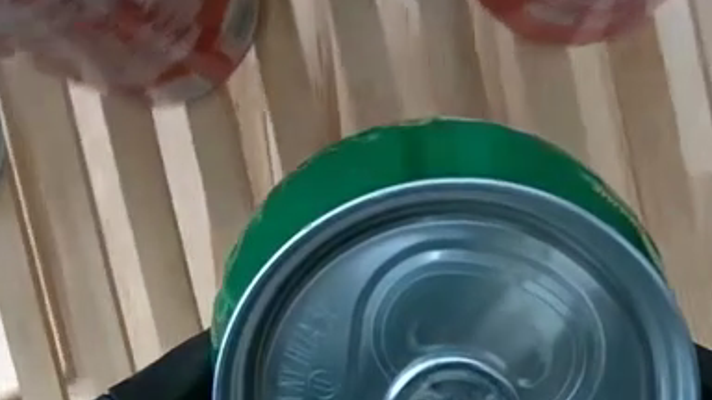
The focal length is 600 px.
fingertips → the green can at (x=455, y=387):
34 mm
